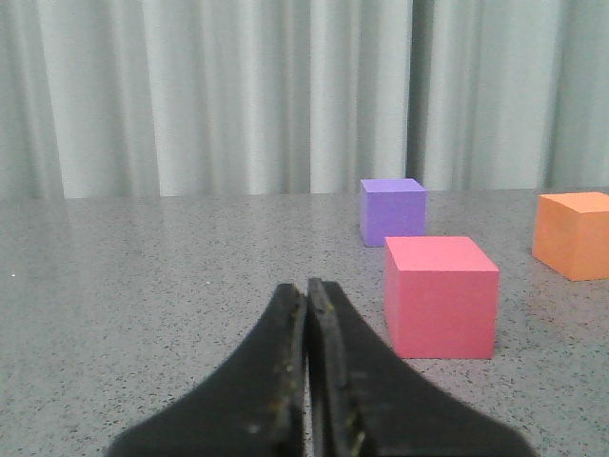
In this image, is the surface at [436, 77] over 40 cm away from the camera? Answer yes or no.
yes
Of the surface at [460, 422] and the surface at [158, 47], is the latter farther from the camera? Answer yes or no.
yes
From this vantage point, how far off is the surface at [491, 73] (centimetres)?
70.5 cm, roughly.
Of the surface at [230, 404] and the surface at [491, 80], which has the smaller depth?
Going with the surface at [230, 404].
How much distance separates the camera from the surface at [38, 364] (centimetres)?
It's 30.2 cm away.
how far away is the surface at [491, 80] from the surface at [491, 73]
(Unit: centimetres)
approx 1.0 cm
